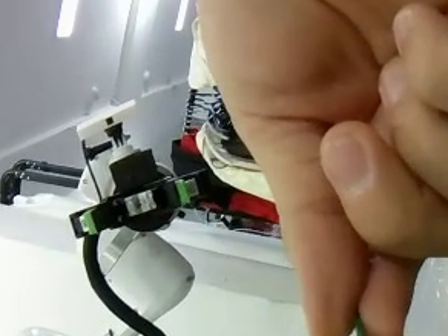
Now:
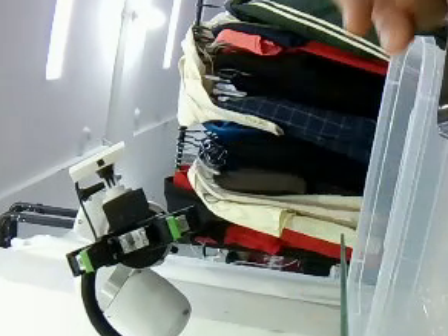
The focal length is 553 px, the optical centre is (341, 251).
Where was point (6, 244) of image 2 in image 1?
[9, 201]
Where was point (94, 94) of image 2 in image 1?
[104, 53]
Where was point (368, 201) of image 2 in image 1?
hidden
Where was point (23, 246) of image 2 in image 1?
[26, 204]
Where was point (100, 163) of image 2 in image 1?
[109, 121]
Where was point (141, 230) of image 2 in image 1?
[148, 193]
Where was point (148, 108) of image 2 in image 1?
[158, 69]
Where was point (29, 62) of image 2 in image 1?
[40, 20]
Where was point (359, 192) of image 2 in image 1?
hidden
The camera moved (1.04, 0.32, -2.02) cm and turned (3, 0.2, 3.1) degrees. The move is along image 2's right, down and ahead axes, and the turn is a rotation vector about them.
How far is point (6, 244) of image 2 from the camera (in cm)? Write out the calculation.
Match in image 1: (9, 201)
Lens distortion: too large to triangulate
Depth by eye ~ 196.8 cm
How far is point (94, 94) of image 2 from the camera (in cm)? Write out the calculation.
Match in image 1: (104, 53)
Lens distortion: too large to triangulate
Depth by eye ~ 352.1 cm
